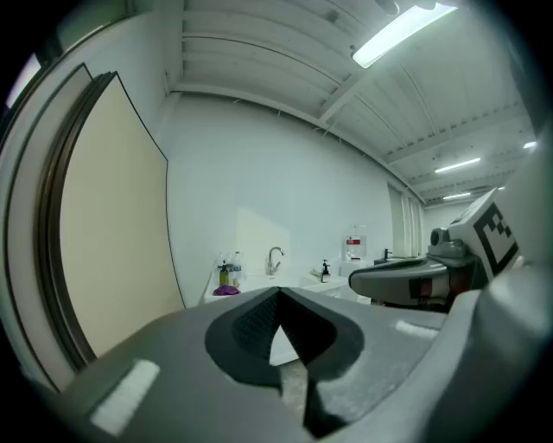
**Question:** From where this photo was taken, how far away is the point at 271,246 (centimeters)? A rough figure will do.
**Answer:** 126 cm

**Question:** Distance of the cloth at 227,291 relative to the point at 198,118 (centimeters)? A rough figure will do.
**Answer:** 170 cm

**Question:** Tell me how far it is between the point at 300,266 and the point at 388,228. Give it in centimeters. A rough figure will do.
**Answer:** 229 cm

